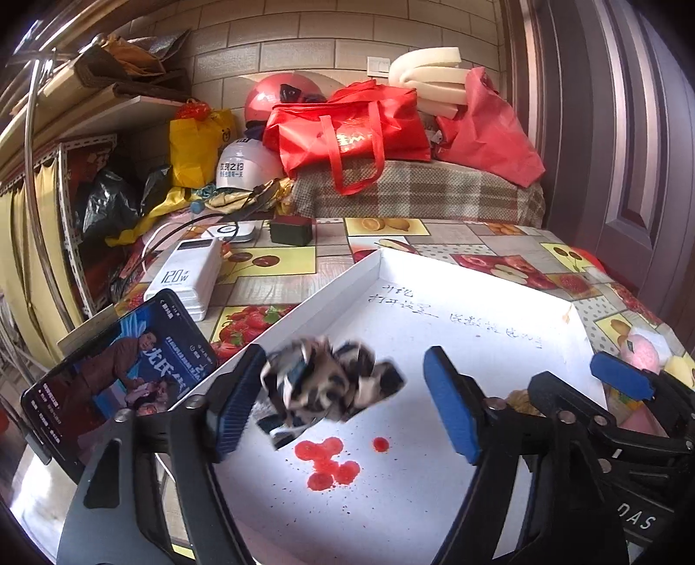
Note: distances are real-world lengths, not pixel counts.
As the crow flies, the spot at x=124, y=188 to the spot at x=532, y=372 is 99 centimetres.
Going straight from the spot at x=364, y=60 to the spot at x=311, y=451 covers 106 centimetres.
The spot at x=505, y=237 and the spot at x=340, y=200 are 40 centimetres apart.
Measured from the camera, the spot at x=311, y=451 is 14 centimetres away.
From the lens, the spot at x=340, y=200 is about 64 centimetres away.
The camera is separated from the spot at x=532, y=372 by 19 centimetres.
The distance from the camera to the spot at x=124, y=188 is 57 centimetres.
